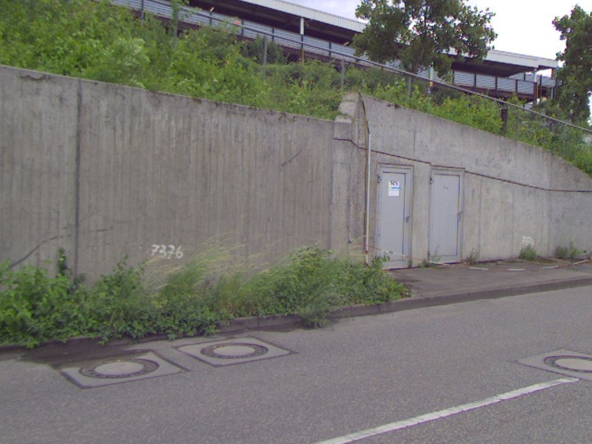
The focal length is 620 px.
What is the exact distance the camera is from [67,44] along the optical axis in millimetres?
9305

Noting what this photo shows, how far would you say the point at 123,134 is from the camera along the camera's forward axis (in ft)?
26.8

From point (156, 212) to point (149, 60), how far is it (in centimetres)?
316

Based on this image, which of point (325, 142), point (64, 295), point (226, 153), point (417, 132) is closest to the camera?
point (64, 295)

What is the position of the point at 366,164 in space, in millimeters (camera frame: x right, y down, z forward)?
(1380, -1055, 11831)

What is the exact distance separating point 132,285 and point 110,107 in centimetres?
233

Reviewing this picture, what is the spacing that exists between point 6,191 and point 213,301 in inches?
108

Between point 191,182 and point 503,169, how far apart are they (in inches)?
339

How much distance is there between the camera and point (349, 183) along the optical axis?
11.0 meters

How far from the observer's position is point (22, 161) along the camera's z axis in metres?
7.53

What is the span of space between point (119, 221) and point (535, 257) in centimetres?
1022

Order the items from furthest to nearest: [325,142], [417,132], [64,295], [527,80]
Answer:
1. [527,80]
2. [417,132]
3. [325,142]
4. [64,295]

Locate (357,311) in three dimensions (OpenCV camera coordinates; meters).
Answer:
(0.88, 1.21, 8.72)

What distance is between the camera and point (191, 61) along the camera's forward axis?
1035 centimetres

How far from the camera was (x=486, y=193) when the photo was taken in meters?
14.1

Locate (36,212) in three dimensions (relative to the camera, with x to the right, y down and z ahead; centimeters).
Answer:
(-315, -11, 766)

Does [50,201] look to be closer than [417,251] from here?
Yes

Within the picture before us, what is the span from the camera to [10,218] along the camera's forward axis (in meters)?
7.49

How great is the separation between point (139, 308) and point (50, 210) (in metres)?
1.73

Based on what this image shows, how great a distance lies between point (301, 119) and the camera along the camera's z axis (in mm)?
9732

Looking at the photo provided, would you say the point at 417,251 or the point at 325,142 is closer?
the point at 325,142

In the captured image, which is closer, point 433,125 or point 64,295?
point 64,295

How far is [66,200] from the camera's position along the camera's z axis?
309 inches
